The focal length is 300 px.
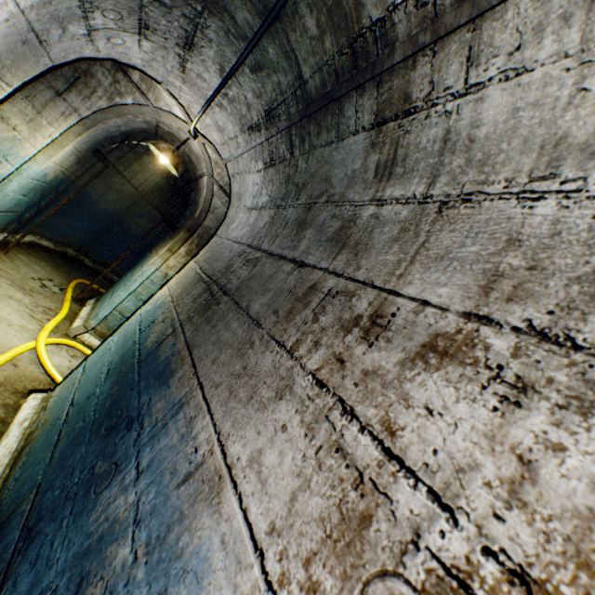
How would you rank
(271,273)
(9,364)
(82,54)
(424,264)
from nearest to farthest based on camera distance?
1. (424,264)
2. (271,273)
3. (82,54)
4. (9,364)

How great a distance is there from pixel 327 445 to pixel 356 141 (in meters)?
1.24

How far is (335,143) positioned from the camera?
148 cm

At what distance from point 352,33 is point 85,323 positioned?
4.92m

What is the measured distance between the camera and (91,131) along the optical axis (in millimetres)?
3953

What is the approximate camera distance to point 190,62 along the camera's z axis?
2.32 meters

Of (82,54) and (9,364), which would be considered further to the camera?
(9,364)

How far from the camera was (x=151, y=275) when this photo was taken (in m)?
4.55

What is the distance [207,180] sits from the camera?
4305 mm

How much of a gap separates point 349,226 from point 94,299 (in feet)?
19.8

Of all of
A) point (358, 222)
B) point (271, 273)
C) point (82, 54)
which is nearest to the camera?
point (358, 222)

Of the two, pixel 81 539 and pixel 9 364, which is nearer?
pixel 81 539

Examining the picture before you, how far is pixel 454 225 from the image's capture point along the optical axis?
0.83 m

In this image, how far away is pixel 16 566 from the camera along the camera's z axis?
1.11 m

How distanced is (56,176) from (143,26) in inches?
140

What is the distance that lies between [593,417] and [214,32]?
252cm

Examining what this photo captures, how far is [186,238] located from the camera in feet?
15.2

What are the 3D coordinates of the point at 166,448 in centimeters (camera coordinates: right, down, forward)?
(-46, 53, 104)

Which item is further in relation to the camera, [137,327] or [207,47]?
[137,327]

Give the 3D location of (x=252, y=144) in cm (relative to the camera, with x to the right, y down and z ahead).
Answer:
(-37, -125, 243)

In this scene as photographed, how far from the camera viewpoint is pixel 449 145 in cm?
92

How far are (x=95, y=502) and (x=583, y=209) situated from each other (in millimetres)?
1672

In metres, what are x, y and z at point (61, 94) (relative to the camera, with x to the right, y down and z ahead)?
(-2.84, -2.45, 3.59)
